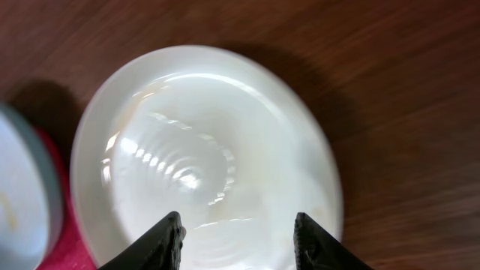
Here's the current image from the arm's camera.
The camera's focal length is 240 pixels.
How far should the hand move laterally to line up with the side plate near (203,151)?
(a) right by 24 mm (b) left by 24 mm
b

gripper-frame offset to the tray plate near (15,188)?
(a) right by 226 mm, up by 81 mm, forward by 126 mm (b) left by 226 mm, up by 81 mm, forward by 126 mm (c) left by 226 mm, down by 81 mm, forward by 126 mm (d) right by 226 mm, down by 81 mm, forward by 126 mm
c

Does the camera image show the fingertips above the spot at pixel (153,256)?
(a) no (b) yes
b

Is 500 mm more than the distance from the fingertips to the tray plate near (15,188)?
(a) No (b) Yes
b

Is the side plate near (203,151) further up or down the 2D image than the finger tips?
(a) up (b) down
a

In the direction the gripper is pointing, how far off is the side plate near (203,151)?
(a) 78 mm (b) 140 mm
a

